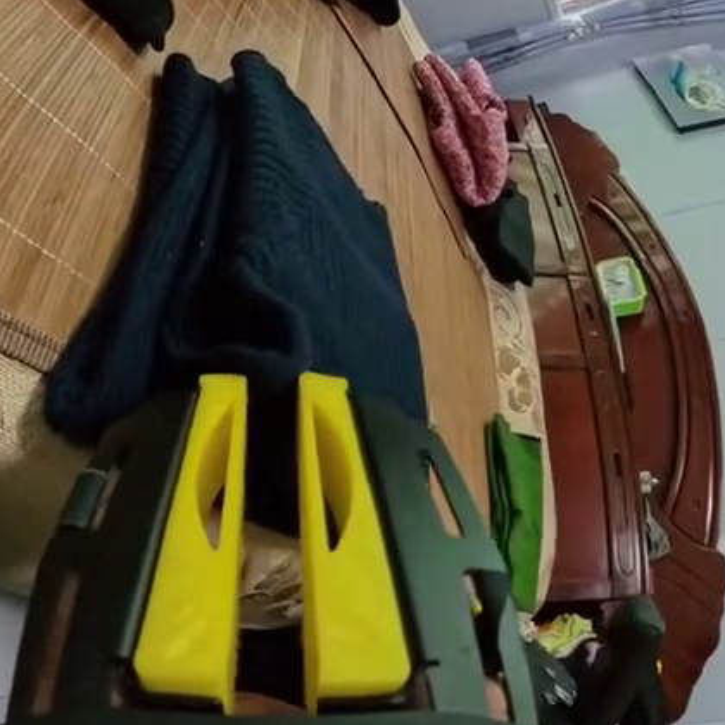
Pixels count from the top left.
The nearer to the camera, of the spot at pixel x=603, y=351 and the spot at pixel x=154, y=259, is the spot at pixel x=154, y=259.
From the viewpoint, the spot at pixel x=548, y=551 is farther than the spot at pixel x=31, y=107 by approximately 3.5 ft.
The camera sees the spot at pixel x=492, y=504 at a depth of 3.4 ft.
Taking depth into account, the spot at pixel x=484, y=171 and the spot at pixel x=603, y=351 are 2.4 ft apart.
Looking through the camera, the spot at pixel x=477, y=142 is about 4.2 ft away.
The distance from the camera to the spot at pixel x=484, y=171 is 4.4 ft.
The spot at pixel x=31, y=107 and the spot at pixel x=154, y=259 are 0.4 ft apart.
